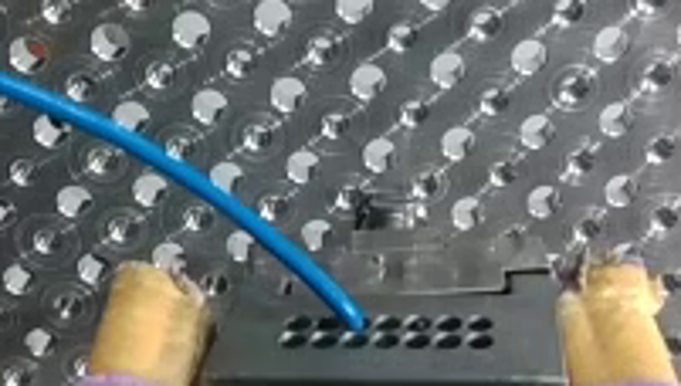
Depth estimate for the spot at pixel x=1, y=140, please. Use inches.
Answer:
10 in.
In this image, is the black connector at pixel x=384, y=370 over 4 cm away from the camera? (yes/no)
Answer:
Yes.
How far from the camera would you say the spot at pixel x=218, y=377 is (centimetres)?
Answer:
10 cm.
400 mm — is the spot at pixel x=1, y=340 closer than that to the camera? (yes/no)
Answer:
Yes.
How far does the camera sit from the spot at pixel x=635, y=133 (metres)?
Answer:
0.25 m.
